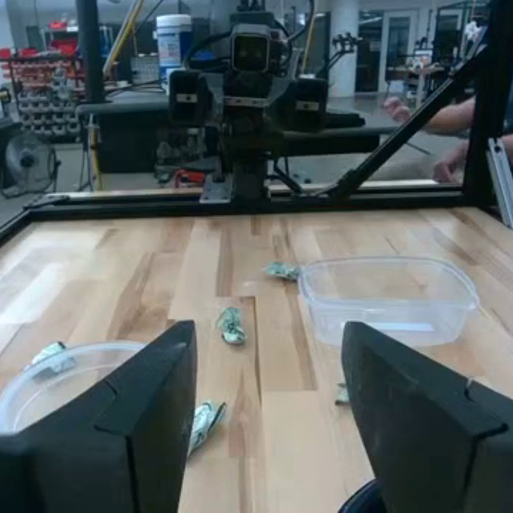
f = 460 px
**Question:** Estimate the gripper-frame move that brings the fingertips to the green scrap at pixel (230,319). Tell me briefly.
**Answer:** Move 11 mm left, 141 mm down and 284 mm forward.

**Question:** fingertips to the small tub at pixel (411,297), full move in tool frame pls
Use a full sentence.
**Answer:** It's 171 mm right, 137 mm down and 327 mm forward in the gripper's frame.

